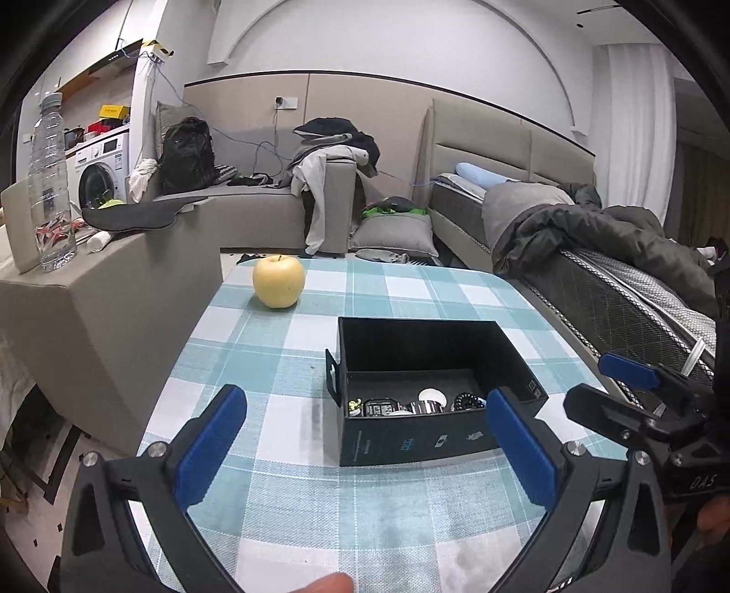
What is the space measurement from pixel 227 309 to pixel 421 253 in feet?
4.10

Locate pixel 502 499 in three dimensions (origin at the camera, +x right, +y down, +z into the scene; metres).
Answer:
(0.119, 0.163, 0.179)

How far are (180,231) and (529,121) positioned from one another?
257.1 centimetres

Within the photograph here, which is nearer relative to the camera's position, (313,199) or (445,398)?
(445,398)

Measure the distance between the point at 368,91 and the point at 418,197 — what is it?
0.88m

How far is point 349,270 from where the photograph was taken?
523 mm

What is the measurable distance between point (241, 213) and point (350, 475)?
133.9cm

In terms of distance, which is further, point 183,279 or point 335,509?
point 183,279

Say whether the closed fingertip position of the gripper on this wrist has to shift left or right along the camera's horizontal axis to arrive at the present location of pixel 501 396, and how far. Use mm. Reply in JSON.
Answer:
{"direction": "right", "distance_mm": 53}

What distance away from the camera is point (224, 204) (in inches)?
46.93

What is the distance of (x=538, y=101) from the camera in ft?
5.08

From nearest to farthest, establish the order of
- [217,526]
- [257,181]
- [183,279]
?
[217,526]
[183,279]
[257,181]

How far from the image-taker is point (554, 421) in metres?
0.26

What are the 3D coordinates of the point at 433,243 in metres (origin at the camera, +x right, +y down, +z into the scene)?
(0.427, -0.416, 1.667)

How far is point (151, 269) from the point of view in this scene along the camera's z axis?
282 millimetres

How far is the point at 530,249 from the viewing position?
2.421 ft

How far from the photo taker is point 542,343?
1.275ft

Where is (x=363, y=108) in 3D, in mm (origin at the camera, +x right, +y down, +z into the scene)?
(-8, -1414, 1598)

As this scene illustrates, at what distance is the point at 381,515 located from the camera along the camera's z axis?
0.17 metres

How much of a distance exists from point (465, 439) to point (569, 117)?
296.7 centimetres

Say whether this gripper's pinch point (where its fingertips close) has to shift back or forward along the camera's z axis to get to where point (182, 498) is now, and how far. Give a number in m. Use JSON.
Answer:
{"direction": "back", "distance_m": 0.081}

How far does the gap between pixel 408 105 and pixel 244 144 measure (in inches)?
45.72

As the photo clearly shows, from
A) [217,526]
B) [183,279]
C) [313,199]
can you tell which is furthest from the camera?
[313,199]

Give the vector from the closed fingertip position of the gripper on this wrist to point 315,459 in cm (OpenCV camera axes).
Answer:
(-4.1, 8.9, 7.7)

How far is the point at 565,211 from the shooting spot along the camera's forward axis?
0.61m

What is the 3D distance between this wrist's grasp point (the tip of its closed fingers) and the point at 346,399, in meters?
0.06
